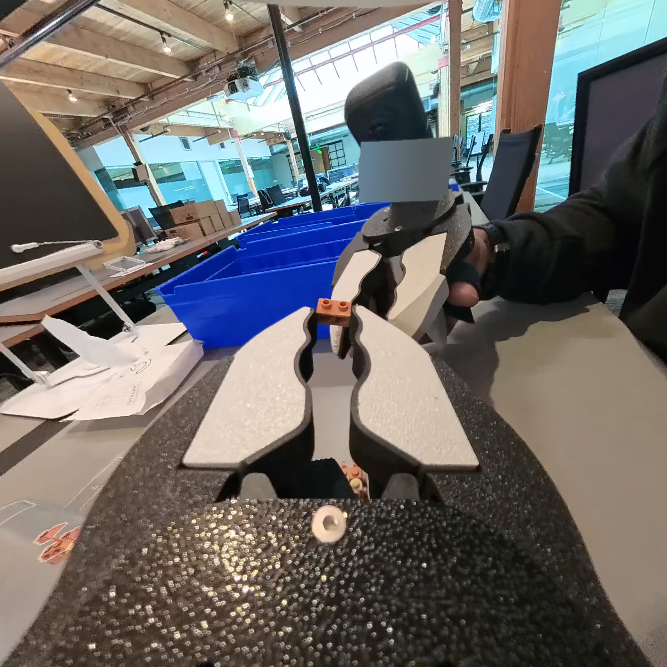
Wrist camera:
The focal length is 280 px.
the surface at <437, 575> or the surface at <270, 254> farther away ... the surface at <270, 254>
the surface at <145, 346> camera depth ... 45.7 centimetres
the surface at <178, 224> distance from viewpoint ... 256.9 centimetres
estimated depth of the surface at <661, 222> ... 22.1 centimetres
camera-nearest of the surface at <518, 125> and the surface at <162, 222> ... the surface at <518, 125>
